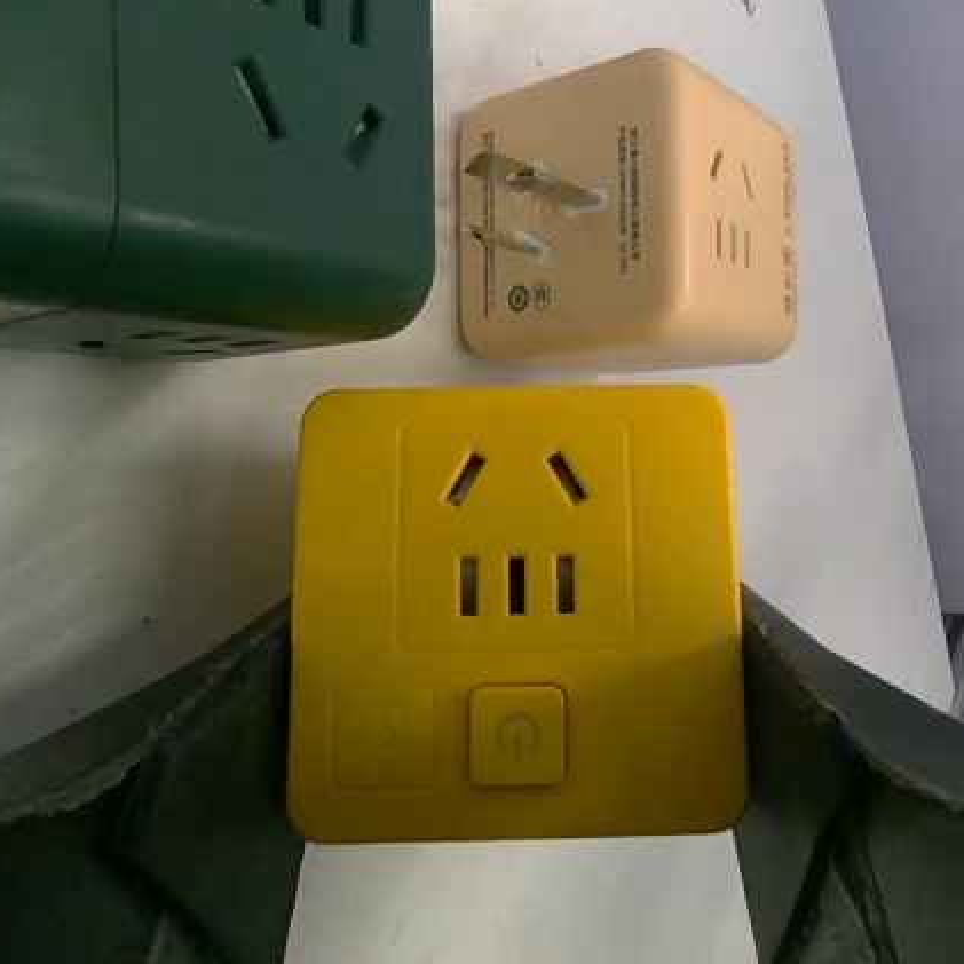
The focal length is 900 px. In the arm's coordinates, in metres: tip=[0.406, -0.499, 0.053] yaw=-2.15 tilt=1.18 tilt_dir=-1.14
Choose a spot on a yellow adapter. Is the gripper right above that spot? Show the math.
Yellow adapter: at (518, 667)
Going straight down, the gripper lands at: (361, 573)
Offset right in the picture ~ -0.029 m (as if seen from straight overhead; perspective puts the point's pixel right of the landing spot)
Offset up in the picture ~ -0.006 m
Picture right, in the arm's axes = (cos(yaw), sin(yaw)) = (cos(-2.15), sin(-2.15)) = (-0.547, -0.837)
Picture up, in the arm's axes = (-sin(yaw), cos(yaw)) = (0.837, -0.547)
Move = offset right * picture right + offset up * picture up = -0.029 * (-0.547, -0.837) + (-0.006) * (0.837, -0.547) = (0.011, 0.028) m
Target = tip + move = (0.406, -0.499) + (0.011, 0.028) = (0.417, -0.471) m
Length of the move = sqrt(0.011**2 + 0.028**2) = 0.030 m
Lined up (within 0.02 m)? 0.030 >= 0.02, so no
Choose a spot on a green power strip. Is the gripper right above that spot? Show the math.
Green power strip: at (131, 124)
Going straight down, the gripper lands at: (361, 573)
Offset right in the picture ~ -0.077 m
Offset up in the picture ~ 0.048 m
Picture right, in the arm's axes = (cos(yaw), sin(yaw)) = (cos(-2.15), sin(-2.15)) = (-0.547, -0.837)
Picture up, in the arm's axes = (-sin(yaw), cos(yaw)) = (0.837, -0.547)
Move = offset right * picture right + offset up * picture up = -0.077 * (-0.547, -0.837) + 0.048 * (0.837, -0.547) = (0.082, 0.038) m
Target = tip + move = (0.406, -0.499) + (0.082, 0.038) = (0.488, -0.461) m
Length of the move = sqrt(0.082**2 + 0.038**2) = 0.090 m
Lined up (within 0.02 m)? 0.090 >= 0.02, so no
